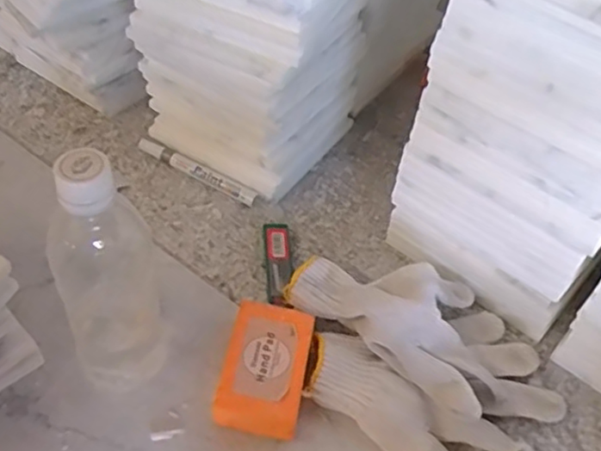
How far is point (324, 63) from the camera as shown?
1.867 ft

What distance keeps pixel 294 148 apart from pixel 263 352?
0.741 ft

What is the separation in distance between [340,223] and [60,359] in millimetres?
286

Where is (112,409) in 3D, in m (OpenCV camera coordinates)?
(-0.139, 0.135, 0.451)

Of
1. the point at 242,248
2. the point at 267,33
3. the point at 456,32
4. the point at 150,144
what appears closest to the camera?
the point at 456,32

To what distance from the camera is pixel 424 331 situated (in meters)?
0.481

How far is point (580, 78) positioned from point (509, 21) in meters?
0.055

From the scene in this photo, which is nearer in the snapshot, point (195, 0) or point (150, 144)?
point (195, 0)

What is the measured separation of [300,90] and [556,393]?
12.57 inches

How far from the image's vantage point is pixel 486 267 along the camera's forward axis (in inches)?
21.46

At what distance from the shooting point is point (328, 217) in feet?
2.037

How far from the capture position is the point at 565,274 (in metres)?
0.483

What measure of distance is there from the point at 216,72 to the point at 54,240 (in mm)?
246

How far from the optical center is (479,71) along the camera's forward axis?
0.432 m

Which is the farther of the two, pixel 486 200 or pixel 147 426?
pixel 486 200

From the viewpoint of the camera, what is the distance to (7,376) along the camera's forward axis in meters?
0.434

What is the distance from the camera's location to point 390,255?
1.958 feet

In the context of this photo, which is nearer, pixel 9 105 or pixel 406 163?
pixel 406 163

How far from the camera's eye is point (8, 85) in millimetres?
722

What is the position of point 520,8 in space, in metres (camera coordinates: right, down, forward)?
(0.131, -0.131, 0.393)

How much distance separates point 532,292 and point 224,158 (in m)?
0.298

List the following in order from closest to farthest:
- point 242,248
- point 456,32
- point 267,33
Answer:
point 456,32, point 267,33, point 242,248

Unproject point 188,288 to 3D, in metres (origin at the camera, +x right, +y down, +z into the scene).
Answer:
(-0.097, 0.055, 0.538)
